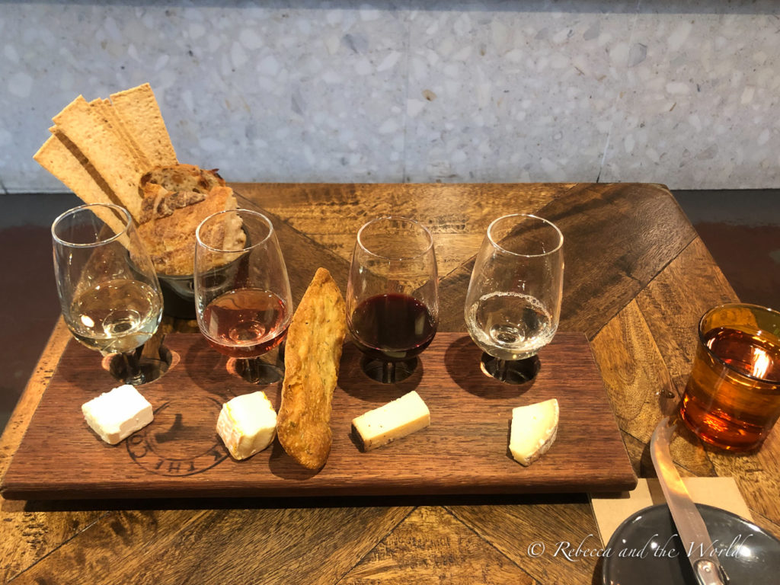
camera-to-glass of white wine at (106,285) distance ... 66 cm.
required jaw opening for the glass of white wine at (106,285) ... 6 cm.
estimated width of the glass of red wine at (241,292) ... 6 cm.
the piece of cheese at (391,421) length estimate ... 5 cm.
